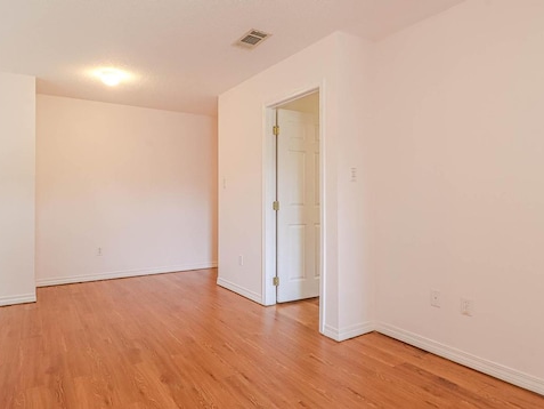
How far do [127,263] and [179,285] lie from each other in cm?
100

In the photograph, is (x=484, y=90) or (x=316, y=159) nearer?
(x=484, y=90)

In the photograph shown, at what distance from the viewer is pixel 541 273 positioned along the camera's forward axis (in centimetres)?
207

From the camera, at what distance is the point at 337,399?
1.95 m

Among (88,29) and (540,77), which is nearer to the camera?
(540,77)

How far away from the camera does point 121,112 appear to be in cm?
496

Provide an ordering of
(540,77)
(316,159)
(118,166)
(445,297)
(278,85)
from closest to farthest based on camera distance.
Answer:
(540,77)
(445,297)
(278,85)
(316,159)
(118,166)

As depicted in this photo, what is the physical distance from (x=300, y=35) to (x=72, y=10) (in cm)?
167

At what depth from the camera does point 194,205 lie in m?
5.61

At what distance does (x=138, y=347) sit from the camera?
259 centimetres

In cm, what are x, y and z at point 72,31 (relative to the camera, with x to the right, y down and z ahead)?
(-156, -135, 274)

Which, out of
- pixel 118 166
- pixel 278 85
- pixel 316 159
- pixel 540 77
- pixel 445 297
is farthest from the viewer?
pixel 118 166

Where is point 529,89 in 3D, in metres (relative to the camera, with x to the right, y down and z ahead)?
(1.48, -0.66, 2.12)

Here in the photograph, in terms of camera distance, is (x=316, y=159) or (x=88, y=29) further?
(x=316, y=159)

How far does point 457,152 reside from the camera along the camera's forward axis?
246 centimetres

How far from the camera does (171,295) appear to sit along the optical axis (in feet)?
13.3

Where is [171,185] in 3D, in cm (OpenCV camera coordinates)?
(-154, -29, 540)

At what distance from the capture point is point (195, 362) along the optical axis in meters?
2.36

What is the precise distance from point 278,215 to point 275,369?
5.78 ft

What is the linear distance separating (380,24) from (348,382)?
249 cm

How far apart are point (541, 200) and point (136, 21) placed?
2889 millimetres

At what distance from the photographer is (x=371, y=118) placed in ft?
9.91

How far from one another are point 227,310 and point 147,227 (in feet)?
7.49
